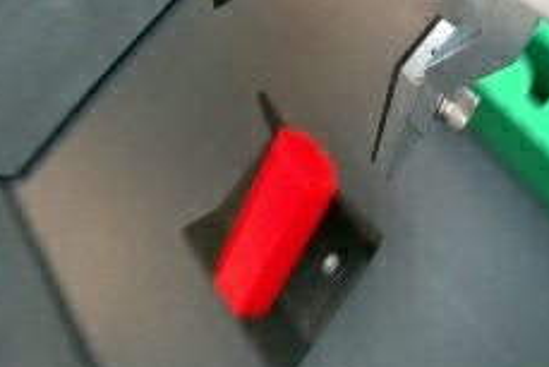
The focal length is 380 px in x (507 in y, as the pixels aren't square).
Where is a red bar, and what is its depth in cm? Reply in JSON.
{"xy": [296, 183], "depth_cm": 23.7}
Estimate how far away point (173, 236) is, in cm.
34.3
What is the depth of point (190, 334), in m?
0.32
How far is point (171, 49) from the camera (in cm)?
39.6
